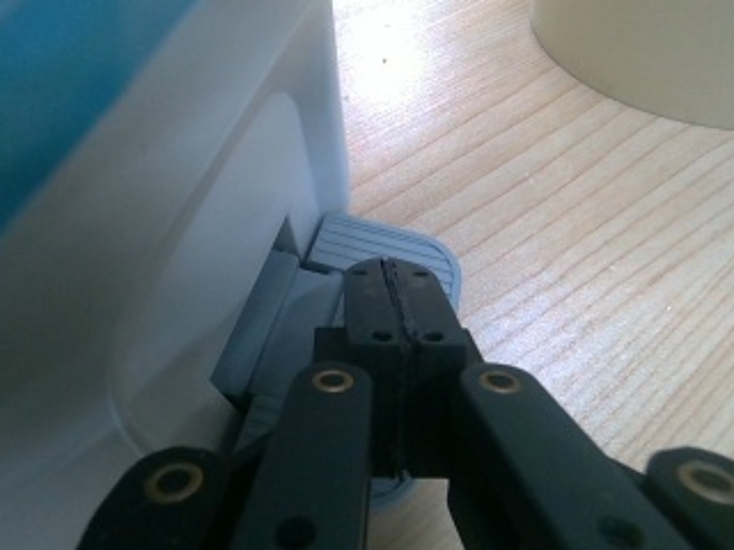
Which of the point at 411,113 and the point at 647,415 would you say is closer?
the point at 647,415

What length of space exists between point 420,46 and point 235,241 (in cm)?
14.0

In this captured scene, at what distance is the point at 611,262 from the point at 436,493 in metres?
0.077

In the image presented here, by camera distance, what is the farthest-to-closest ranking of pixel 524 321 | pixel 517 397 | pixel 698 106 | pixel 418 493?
1. pixel 698 106
2. pixel 524 321
3. pixel 418 493
4. pixel 517 397

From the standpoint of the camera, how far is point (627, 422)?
4.44 inches

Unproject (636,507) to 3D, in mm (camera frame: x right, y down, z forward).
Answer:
(25, 22, 48)

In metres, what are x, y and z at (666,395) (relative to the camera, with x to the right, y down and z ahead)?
(0.067, 0.027, 0.116)

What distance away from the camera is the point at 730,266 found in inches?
5.23

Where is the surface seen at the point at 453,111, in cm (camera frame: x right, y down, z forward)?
(2.9, -5.6, 17.3)

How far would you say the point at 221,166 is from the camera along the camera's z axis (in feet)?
0.263

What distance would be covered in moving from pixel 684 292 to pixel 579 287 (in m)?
0.025

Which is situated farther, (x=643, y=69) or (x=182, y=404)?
(x=643, y=69)

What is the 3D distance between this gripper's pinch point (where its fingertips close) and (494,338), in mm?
32

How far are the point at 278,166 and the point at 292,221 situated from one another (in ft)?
0.059

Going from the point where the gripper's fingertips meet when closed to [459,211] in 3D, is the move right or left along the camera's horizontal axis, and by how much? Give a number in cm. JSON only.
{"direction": "right", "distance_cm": 2.4}

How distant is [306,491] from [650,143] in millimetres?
156

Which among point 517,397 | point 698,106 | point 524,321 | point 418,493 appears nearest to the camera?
point 517,397

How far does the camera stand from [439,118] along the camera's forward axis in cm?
17.1

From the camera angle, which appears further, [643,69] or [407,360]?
[643,69]

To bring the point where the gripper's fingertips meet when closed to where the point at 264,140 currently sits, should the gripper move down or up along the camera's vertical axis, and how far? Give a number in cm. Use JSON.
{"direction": "up", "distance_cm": 3.1}

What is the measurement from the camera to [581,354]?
0.401 feet

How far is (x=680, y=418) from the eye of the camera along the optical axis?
0.370 ft

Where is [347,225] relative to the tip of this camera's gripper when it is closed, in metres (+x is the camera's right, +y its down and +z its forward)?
(-0.008, -0.019, 0.016)

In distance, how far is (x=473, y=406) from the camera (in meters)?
0.066

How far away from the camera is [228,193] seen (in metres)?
0.085

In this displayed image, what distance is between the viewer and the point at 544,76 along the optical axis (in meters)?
0.179
